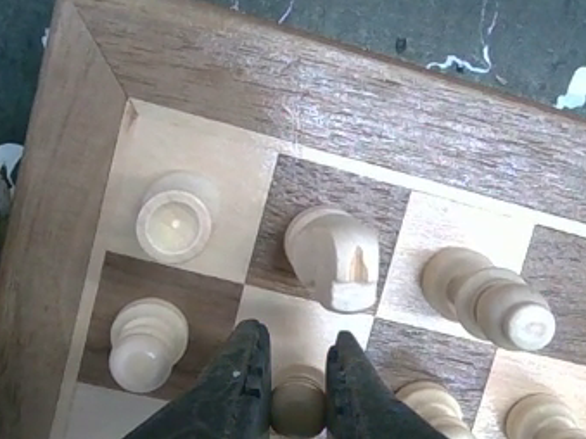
- What's the depth of the surface at (171, 334) in this frame in cm? Tell me briefly.
- Relative to the camera, the surface at (171, 334) sits at a depth of 15.5 centimetres.
- What distance is there between the surface at (443, 424) and the surface at (573, 132) in cm? Tell me briefly.
- Going straight from the surface at (443, 424) to the surface at (573, 132) covers 7.1 centimetres.
- How far from the camera would you say the surface at (325, 132) is in cm? Tell me briefly.
- The distance between the lens and the surface at (325, 132) is 16.3 centimetres.
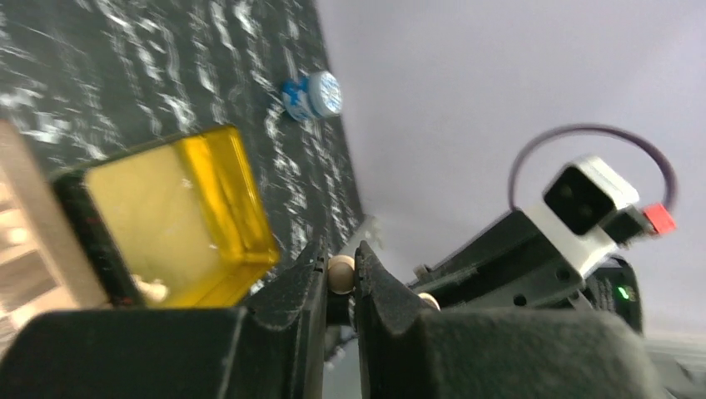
- What's the depth of the surface at (393, 107) in this frame in cm? Tell me briefly.
- Relative to the camera, the surface at (393, 107) sits at a depth of 71.9 centimetres.
- What distance is there between the surface at (126, 125) and the surface at (102, 100) in cm? Tell me briefly.
- Going straight from the surface at (126, 125) to the surface at (102, 100) covers 2.8 centimetres.
- How far from the camera would you say the surface at (126, 125) is in cm? Tell me briefly.
- The distance between the lens and the surface at (126, 125) is 32.4 centimetres.
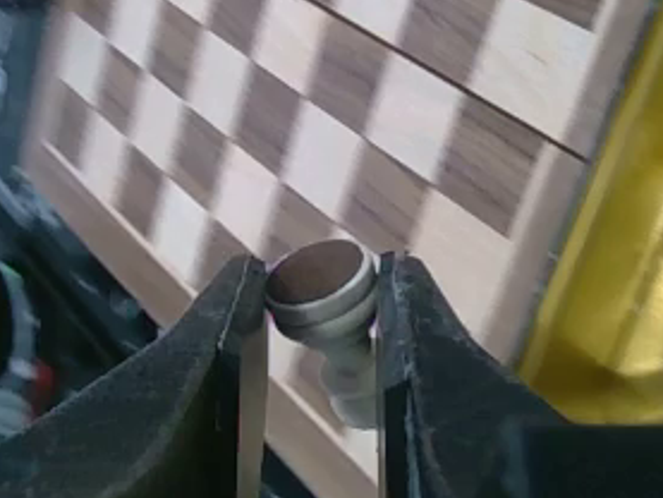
- What's the depth of the surface at (149, 439) in this frame in cm? Tell me briefly.
- Relative to the camera, the surface at (149, 439) sits at a depth of 8.3 centimetres.
- What distance is there between the surface at (561, 173) and the surface at (63, 365) in cm? Tell me briefly.
- Going straight from the surface at (561, 173) to the surface at (63, 365) covers 32.4 centimetres.
- How far from the camera would you say the surface at (281, 372) is in cm? Tell me briefly.
- The distance between the lens and the surface at (281, 372) is 35.2 centimetres.
